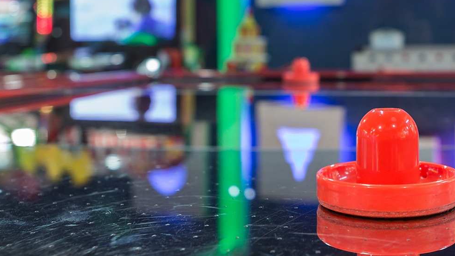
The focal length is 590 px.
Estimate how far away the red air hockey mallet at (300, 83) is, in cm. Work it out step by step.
Edges: (283, 72), (308, 104)
Real span ≈ 17.3 cm
Span in pixels = sqrt((308 - 283)^2 + (104 - 72)^2) = 41 px
Distance from the camera = focal length * real span / span in pixels = 590 * 17.3 / 41 = 249.0 cm
